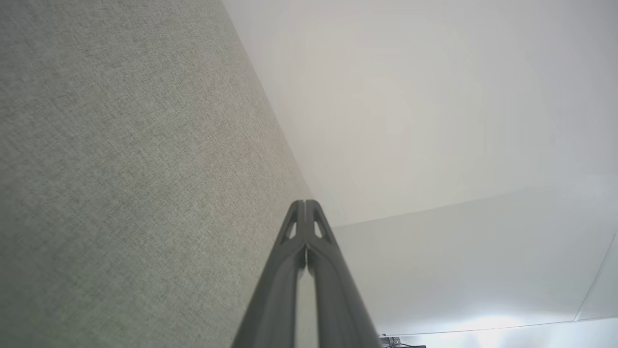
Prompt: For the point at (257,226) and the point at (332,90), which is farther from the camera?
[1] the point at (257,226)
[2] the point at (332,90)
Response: 2

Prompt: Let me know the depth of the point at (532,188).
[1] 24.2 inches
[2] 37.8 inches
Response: 1

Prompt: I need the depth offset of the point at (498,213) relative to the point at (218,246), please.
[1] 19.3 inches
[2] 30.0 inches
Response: 1

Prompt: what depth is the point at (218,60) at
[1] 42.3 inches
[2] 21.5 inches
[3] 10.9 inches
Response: 3

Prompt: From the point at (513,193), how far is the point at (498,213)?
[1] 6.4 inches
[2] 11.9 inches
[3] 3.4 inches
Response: 3

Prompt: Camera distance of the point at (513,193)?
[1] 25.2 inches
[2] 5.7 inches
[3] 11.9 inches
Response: 1

